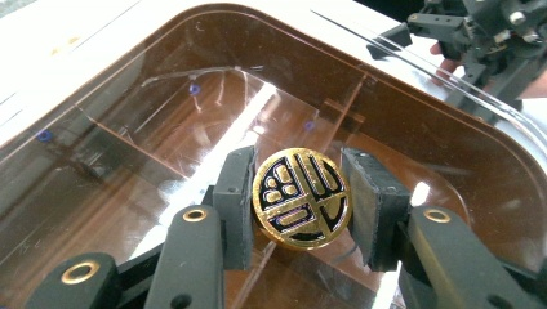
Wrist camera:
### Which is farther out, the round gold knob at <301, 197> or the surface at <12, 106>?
the surface at <12, 106>

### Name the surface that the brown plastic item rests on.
A white surface

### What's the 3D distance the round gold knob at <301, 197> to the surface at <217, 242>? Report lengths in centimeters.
3.6 cm

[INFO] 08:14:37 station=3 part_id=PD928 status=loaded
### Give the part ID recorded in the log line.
PD928

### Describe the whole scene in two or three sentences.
A black gripper reaches in from the bottom of the view, with its fingers on either side of a round gold piece bearing a black design. Beneath it is a shiny, see-through brown plastic container or lid on a white surface. Part of another dark mechanical device and someone's fingers can be seen at the upper right.

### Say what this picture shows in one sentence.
Two dark gripper fingers hold a round gold and black emblem-like piece above a transparent brown plastic surface with rounded corners.

